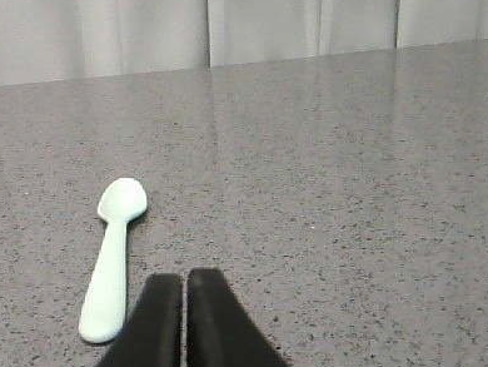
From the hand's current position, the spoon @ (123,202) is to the left.
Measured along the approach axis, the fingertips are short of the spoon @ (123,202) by 26.6 centimeters.
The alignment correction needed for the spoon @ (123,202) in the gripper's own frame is 3.3 centimeters to the left and 10.5 centimeters down.
